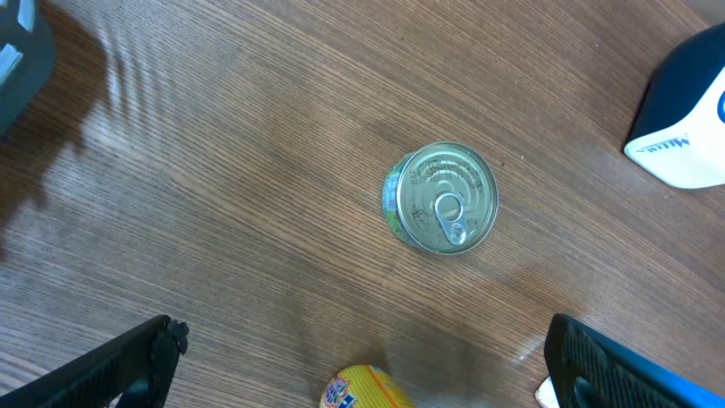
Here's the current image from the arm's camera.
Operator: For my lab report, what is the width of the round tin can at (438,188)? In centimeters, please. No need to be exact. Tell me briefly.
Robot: That'd be about 8 centimeters.
